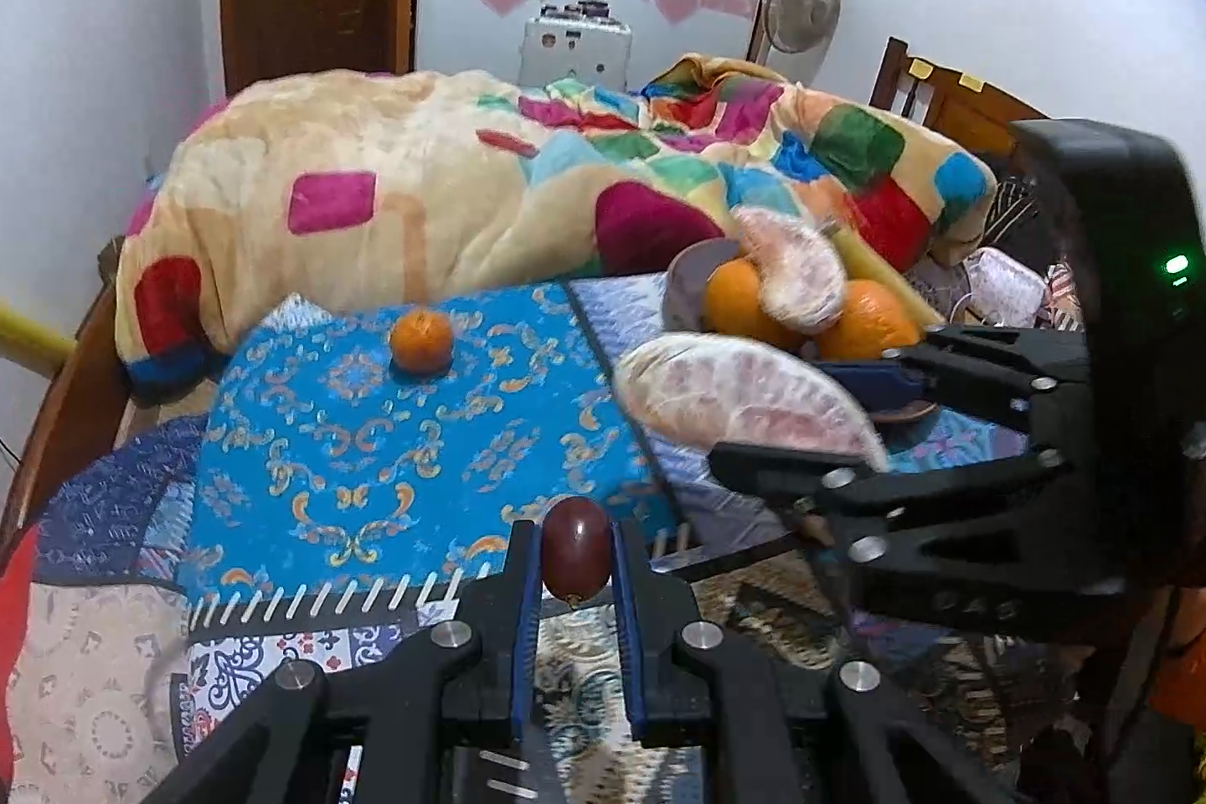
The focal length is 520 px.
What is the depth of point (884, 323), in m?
0.223
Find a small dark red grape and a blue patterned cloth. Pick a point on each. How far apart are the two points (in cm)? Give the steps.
Small dark red grape: pixel (574, 549), depth: about 11.6 cm
Blue patterned cloth: pixel (376, 453), depth: about 21.6 cm
Difference across the image: about 9.0 cm
Depth difference = 21.6 - 11.6 = 10.0 cm
Straight-line distance = sqrt(difference across the image^2 + depth difference^2) = sqrt(9.0^2 + 10.0^2) = 13.5 cm
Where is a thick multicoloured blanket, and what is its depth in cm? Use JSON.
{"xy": [443, 202], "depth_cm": 46.5}
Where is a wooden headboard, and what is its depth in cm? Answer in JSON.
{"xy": [947, 101], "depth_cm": 106.6}
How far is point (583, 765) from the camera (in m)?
0.132
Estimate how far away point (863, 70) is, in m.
1.361
